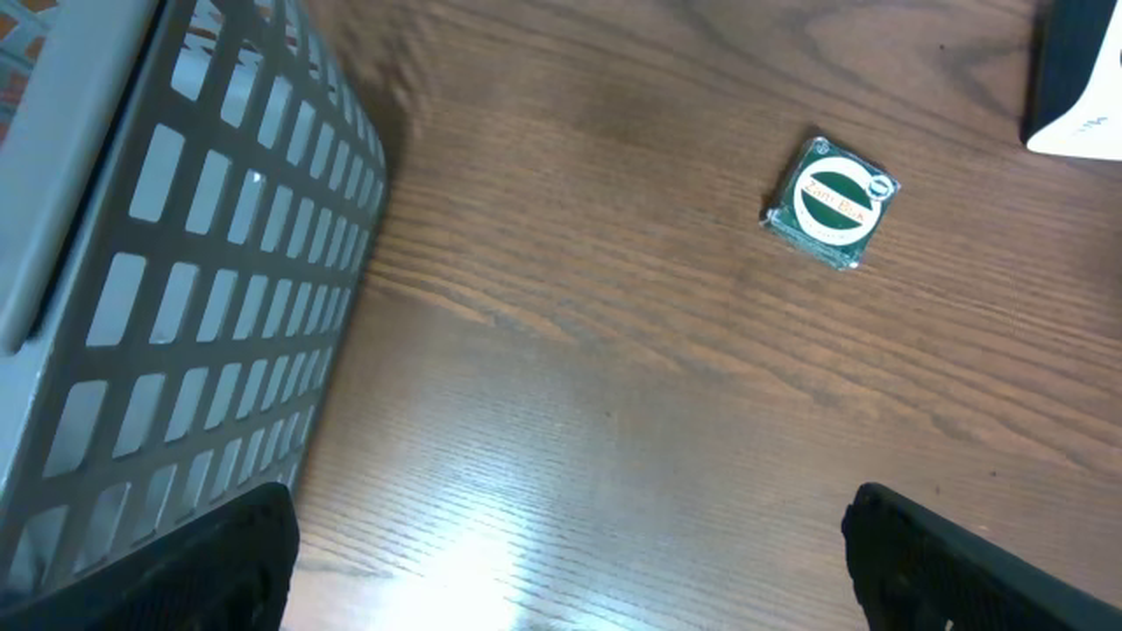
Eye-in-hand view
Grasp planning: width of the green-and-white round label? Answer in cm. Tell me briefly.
Somewhere near 5.6 centimeters.

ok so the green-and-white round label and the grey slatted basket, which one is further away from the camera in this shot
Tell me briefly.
The green-and-white round label.

